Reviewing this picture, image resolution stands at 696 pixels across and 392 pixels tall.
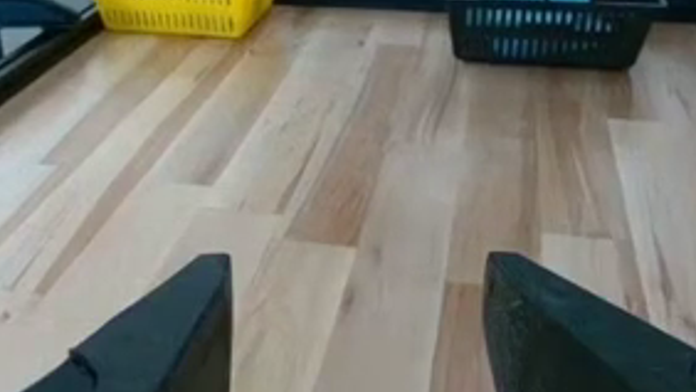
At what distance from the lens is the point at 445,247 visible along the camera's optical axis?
1.291 ft

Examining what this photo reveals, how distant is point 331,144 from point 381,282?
0.138 metres

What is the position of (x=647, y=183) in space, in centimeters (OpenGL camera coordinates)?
(16.4, 0.7, -44.9)

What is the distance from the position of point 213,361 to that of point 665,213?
37.9 cm

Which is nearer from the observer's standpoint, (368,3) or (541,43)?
(541,43)

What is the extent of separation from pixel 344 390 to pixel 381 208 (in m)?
0.134

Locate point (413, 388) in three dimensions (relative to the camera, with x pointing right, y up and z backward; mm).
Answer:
(25, -74, -313)

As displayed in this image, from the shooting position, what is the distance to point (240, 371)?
1.047 ft

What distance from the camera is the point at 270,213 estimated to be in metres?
0.419

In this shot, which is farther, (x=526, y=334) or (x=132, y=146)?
(x=132, y=146)

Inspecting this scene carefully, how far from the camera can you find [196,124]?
1.670 ft

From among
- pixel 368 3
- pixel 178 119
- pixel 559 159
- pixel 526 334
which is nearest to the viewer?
pixel 526 334

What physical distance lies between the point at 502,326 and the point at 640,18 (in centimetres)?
51.1

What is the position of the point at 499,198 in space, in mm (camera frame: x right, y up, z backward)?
(81, -1, -435)

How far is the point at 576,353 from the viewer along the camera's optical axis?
0.081 metres

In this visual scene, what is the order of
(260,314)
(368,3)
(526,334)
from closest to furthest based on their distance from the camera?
(526,334)
(260,314)
(368,3)

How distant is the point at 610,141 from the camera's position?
49.0 centimetres

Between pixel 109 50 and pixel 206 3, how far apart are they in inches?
3.39

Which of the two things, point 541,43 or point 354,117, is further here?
point 541,43

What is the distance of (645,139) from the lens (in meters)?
0.493

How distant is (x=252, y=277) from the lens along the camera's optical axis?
1.220 ft

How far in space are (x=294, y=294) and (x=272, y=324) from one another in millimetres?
22

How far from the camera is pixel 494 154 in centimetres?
47.7
